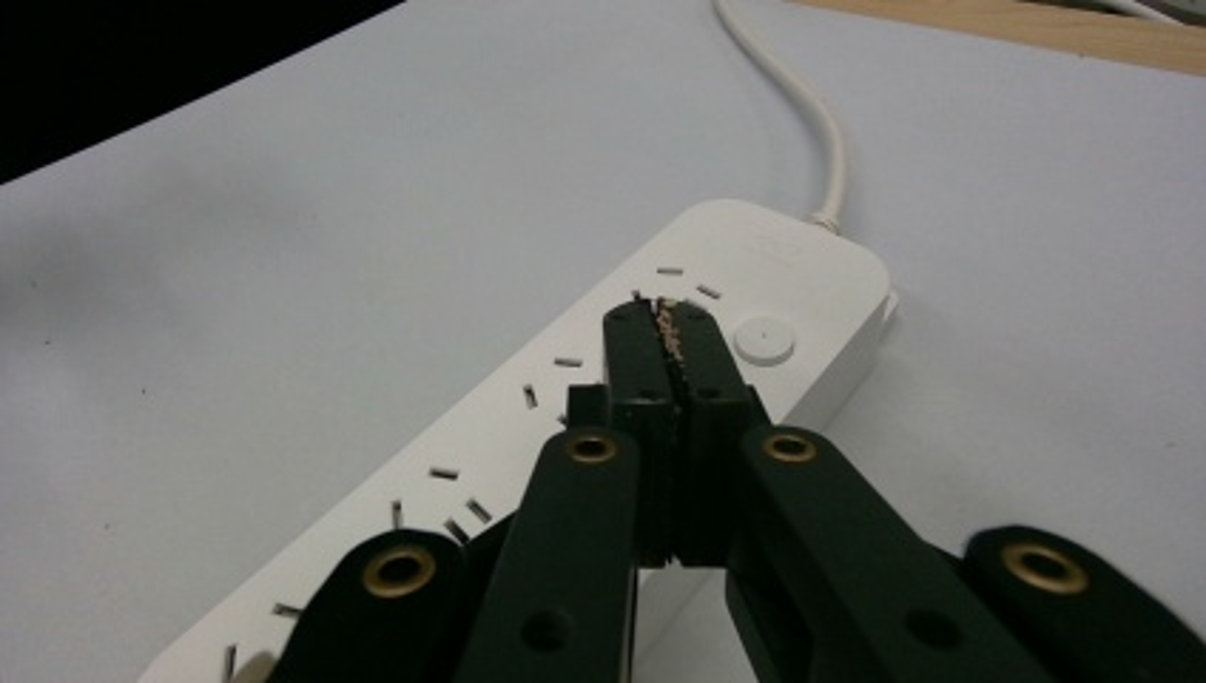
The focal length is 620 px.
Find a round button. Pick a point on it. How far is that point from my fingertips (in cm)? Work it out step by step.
Where the fingertips would meet: pixel (650, 377), depth ≈ 11.2 cm
Round button: pixel (763, 340), depth ≈ 16.1 cm
Forward = object depth - fingertip depth = 16.1 - 11.2 = 4.9 cm
Right of the fingertips ≈ 3.3 cm
Down from the fingertips ≈ -0.7 cm
Distance = √(forward² + right² + down²) = √(4.9² + 3.3² + (-0.7)²) = 5.9 cm
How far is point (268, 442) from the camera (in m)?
0.204
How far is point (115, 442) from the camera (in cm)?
21.3
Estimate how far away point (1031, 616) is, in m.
0.053
